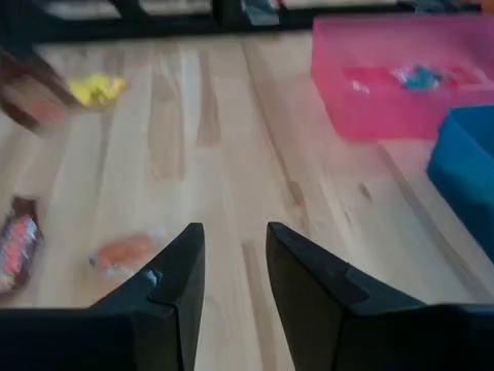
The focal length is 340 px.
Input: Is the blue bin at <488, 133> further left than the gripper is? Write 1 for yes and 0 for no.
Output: 0
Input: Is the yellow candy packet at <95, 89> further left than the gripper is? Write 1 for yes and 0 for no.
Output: 1
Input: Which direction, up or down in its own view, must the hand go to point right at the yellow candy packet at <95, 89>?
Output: Up.
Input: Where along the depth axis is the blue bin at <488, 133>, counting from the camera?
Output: About 12.9 inches.
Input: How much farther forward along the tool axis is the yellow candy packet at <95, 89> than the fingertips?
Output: About 14.4 inches.
